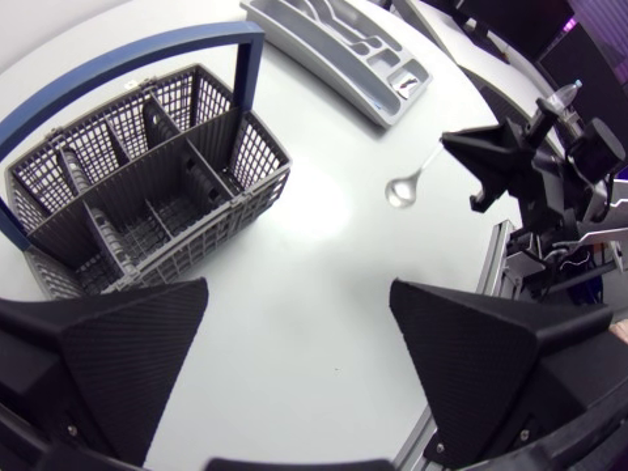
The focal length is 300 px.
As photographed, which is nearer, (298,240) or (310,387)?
(310,387)

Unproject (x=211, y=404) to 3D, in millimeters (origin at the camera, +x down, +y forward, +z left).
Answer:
(174, 252, 100)

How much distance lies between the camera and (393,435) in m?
0.306

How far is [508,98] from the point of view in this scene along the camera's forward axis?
0.877m

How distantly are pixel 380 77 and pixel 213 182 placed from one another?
1.294ft

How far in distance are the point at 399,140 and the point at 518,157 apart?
0.274m

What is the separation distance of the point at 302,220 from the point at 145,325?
300mm

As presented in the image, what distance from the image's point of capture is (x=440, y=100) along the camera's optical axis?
0.601 meters

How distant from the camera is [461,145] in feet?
0.822

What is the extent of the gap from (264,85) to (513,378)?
18.41 inches

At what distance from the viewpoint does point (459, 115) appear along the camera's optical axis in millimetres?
612

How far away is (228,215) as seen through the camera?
212 mm

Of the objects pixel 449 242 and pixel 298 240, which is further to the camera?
pixel 449 242

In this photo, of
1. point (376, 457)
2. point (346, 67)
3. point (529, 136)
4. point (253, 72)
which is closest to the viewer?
point (253, 72)

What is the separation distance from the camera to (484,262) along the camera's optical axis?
0.465 m

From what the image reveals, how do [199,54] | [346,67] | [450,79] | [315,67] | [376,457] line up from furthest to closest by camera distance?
[450,79] > [346,67] > [315,67] > [199,54] > [376,457]

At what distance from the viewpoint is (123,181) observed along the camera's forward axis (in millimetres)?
192

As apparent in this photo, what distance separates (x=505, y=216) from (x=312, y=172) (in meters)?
0.448

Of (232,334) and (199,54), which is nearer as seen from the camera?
(232,334)

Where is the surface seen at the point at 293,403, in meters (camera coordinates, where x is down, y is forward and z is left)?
(0.182, 0.283, 0.020)

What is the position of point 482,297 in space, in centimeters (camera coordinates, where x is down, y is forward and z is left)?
(1.8, 7.0, -4.6)

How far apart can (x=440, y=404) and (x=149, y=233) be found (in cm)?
28.0

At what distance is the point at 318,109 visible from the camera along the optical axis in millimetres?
437
